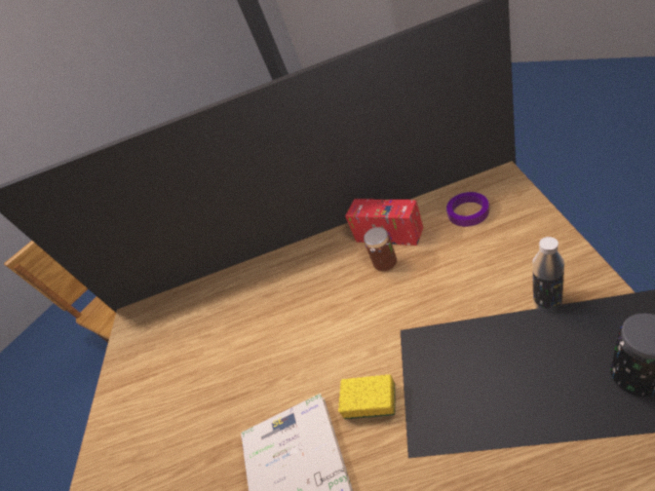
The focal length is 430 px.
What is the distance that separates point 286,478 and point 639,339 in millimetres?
615

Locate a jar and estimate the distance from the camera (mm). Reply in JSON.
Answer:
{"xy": [644, 354], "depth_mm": 585}

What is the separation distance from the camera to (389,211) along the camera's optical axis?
1.042 m

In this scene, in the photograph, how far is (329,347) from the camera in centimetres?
94.7

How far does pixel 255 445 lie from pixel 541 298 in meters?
0.607

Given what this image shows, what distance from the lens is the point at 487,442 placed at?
0.701 m

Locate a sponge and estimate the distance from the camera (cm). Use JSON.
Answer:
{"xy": [366, 396], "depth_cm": 79.8}

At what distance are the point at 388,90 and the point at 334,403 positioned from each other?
690 millimetres

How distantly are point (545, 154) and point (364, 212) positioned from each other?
195.2cm

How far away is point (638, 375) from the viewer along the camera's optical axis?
62.1 centimetres

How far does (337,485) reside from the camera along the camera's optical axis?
0.724 meters

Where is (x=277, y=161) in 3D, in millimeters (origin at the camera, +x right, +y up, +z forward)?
(-119, 203, 1062)

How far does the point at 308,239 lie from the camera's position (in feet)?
4.023

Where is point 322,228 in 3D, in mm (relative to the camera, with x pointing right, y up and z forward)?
(-14, 48, 1217)

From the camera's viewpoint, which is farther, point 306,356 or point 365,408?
point 306,356

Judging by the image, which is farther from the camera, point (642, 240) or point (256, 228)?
point (642, 240)

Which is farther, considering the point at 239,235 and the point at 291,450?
the point at 239,235

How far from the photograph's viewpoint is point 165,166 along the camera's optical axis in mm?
1029

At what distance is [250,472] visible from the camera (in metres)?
0.795

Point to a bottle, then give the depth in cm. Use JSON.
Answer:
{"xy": [548, 277], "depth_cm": 74.7}
